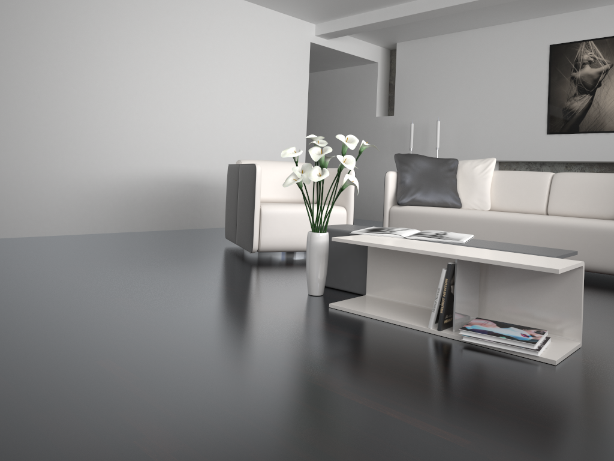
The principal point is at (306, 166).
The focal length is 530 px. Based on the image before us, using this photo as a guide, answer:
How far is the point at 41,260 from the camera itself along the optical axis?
10.7ft

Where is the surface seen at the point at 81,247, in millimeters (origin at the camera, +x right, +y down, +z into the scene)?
(-1642, 587, 3851)

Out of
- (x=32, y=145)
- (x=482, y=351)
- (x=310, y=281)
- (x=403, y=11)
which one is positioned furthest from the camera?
(x=403, y=11)

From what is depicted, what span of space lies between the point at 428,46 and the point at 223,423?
21.1 ft

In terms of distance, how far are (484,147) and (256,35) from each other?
302 centimetres

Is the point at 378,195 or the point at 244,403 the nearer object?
the point at 244,403

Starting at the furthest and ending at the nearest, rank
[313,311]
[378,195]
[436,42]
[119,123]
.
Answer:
1. [378,195]
2. [436,42]
3. [119,123]
4. [313,311]

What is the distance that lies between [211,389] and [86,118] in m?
3.74

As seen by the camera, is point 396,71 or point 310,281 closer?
point 310,281

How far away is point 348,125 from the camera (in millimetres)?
7920

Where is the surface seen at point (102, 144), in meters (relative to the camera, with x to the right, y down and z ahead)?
(-1.83, -0.20, 4.71)

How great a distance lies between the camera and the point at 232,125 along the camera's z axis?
18.9 ft

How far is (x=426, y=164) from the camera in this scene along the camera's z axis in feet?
14.7

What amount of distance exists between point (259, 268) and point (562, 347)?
6.16 ft

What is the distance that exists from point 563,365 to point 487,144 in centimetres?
492

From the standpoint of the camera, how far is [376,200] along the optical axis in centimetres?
750

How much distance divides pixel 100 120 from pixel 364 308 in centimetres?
333

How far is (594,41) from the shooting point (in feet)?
18.3

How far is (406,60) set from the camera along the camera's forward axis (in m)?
7.25

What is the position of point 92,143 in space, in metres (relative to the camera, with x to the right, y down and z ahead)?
(-1.89, -0.21, 4.65)

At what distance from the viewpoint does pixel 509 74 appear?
6.22m

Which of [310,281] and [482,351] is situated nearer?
[482,351]

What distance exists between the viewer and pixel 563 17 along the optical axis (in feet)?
19.1
